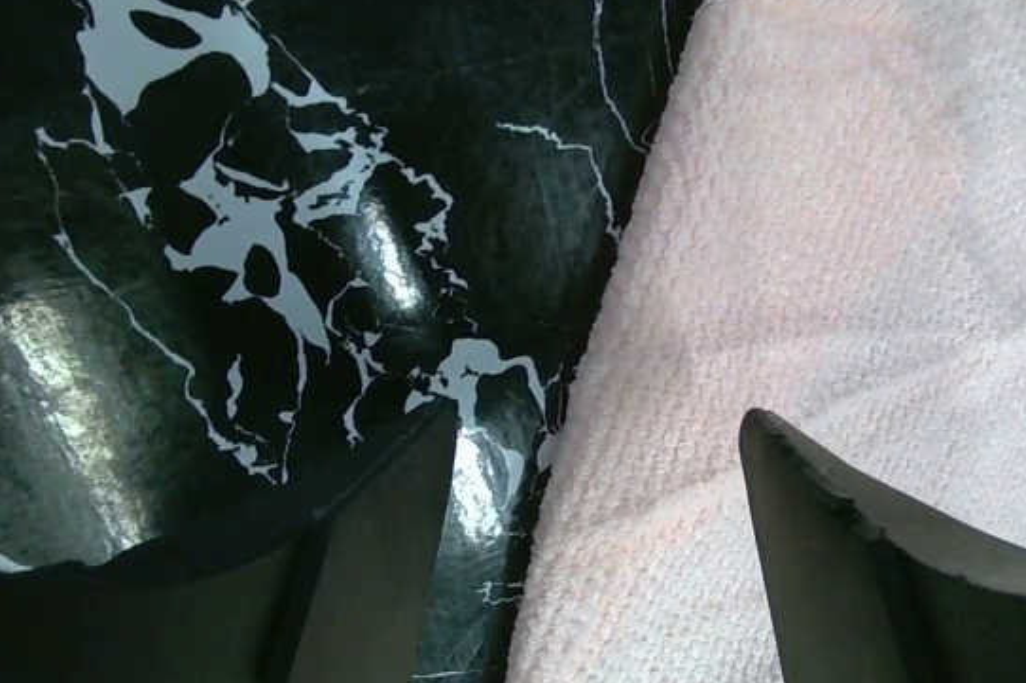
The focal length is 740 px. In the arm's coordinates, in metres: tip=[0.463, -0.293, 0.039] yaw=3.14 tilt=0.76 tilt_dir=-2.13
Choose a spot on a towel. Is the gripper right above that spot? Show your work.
Towel: at (866, 248)
Where the gripper would land: (551, 392)
Error right in the picture: about 0.090 m
Error up in the picture: about 0.029 m
Picture right, in the arm's axes = (cos(yaw), sin(yaw)) = (cos(3.14), sin(3.14)) = (-1.000, 0.002)
Picture up, in the arm's axes = (-sin(yaw), cos(yaw)) = (-0.002, -1.000)
Move = error right * picture right + error up * picture up = 0.090 * (-1.000, 0.002) + 0.029 * (-0.002, -1.000) = (-0.090, -0.029) m
New position = tip + move = (0.463, -0.293) + (-0.090, -0.029) = (0.373, -0.322) m
Length of the move = sqrt((-0.090)^2 + (-0.029)^2) = 0.095 m
Lined up (within 0.02 m)? 0.095 >= 0.02, so no
